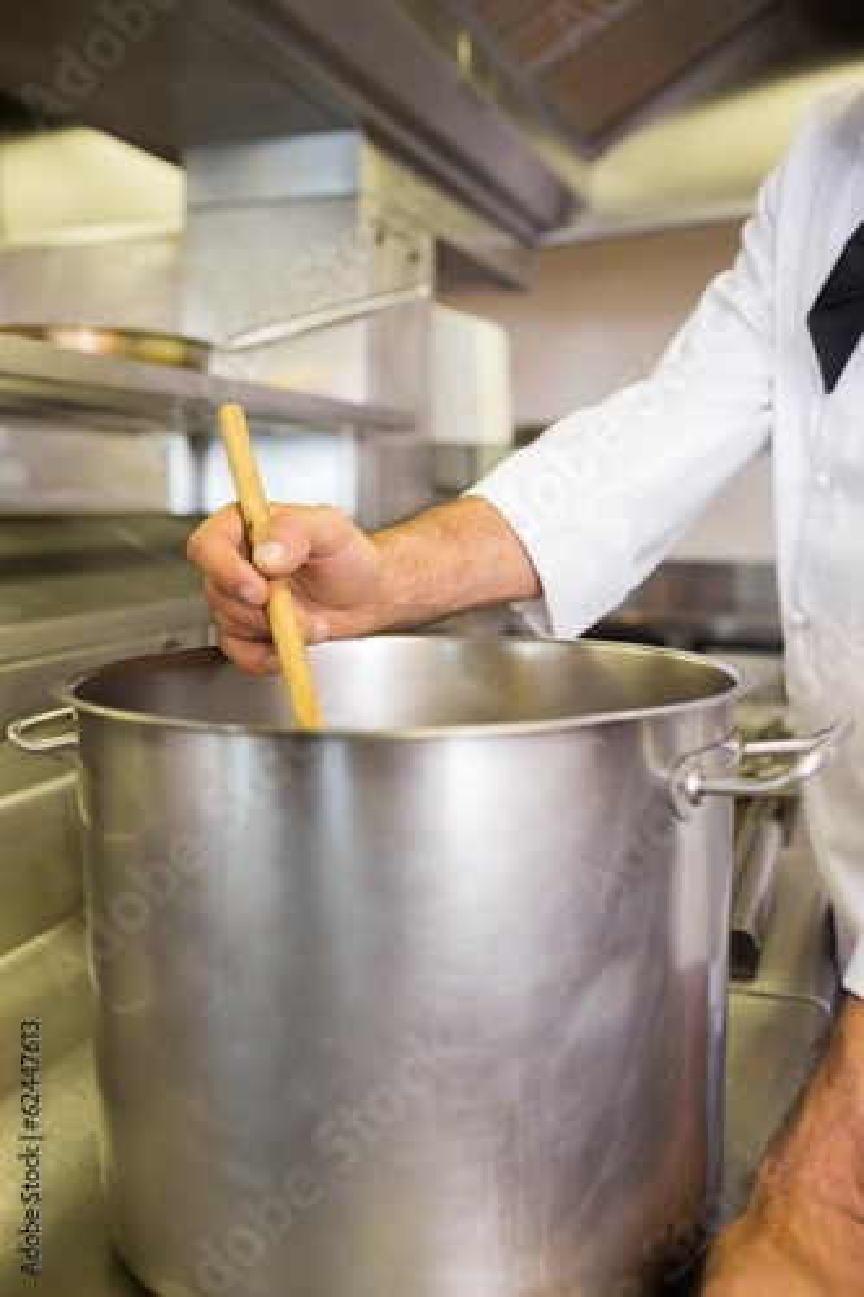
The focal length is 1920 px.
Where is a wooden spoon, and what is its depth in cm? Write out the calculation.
Position in the image: (278, 584)
Endpoints: (227, 405), (312, 727)
Apparent size = √((312 − 227)² + (727 − 405)²) = 333 px
Actual size ≈ 20.5 cm
Distance = focal length × actual size / apparent size = 1920 × 20.5 / 333 = 118.2 cm
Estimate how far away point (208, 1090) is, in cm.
100.0
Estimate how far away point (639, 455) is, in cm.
162.1
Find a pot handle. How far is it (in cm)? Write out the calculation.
Position in the image: (758, 750)
Endpoints: (670, 789), (844, 740)
Apparent size = √((844 − 670)² + (789 − 740)²) = 181 px
Actual size ≈ 9.6 cm
Distance = focal length × actual size / apparent size = 1920 × 9.6 / 181 = 101.8 cm
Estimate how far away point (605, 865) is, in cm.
98.9
